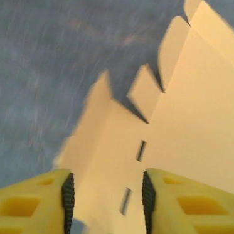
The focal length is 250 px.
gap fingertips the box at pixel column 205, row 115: 25.0cm
